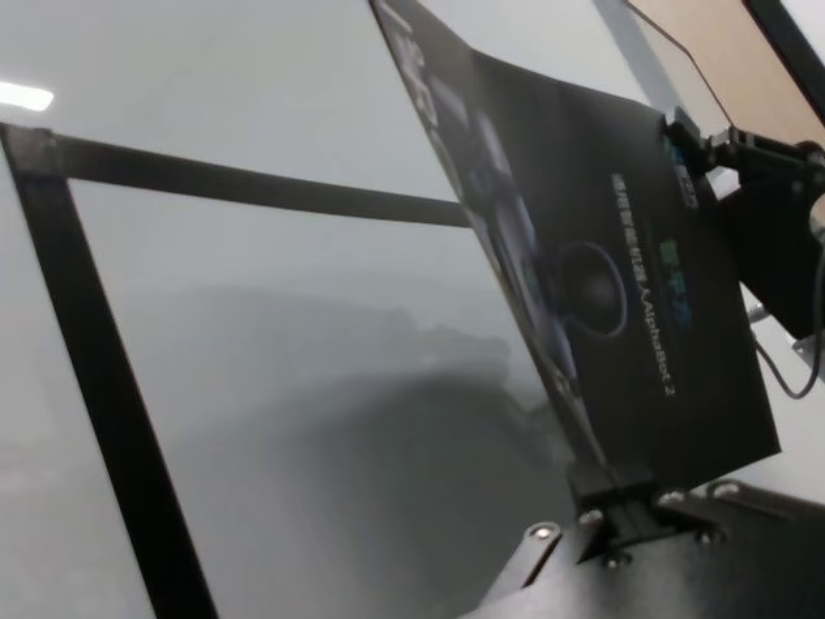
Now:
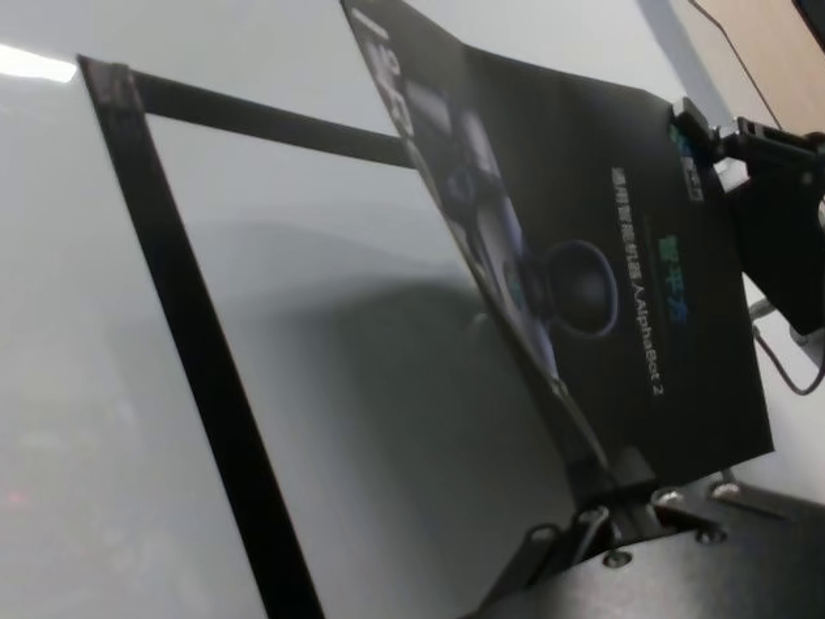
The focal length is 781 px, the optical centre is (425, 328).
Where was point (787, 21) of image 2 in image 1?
[754, 44]
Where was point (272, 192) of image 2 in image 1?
[203, 250]
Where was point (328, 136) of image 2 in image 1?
[266, 188]
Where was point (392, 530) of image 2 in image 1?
[322, 597]
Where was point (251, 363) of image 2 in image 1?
[173, 431]
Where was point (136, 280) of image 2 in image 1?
[50, 352]
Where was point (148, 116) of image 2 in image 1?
[71, 181]
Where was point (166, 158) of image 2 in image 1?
[88, 223]
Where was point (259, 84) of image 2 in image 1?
[193, 139]
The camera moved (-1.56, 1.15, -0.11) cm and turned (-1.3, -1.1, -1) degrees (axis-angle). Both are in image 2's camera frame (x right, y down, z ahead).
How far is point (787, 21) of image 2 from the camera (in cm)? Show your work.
Match in image 1: (754, 44)
Lens distortion: small
Without the rotation = (754, 44) rotated by (1.3, 1.1, 1) degrees = (780, 27)
Disparity in x = 780 - 787 = -7 px, too small to triangulate
Depth ≈ 142.3 cm
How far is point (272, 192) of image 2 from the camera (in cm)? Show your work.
Match in image 1: (203, 250)
Lens distortion: small
Without the rotation = (203, 250) rotated by (1.3, 1.1, 1) degrees = (220, 229)
Disparity in x = 220 - 272 = -52 px
Pixels from centre = 220 - 425 = -205 px
Depth = (focal length · move right - pixels from centre · move ahead) / disparity = (781 · (-1.56) - (-205) · (-0.11)) / (-52) = (-1218.36 - 22.55) / (-52) = -1240.91 / (-52) = 23.9 cm
